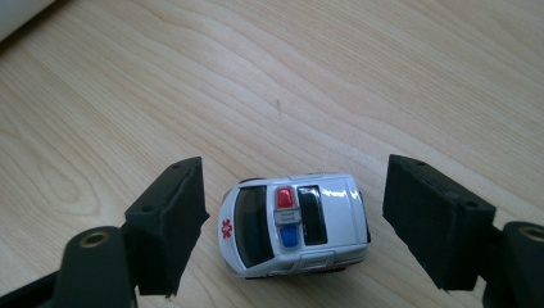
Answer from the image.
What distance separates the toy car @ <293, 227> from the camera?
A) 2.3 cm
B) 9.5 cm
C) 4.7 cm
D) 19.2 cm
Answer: B) 9.5 cm
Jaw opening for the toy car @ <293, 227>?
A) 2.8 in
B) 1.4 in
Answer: B) 1.4 in
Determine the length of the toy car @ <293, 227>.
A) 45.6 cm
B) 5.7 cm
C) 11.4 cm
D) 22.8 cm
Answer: B) 5.7 cm
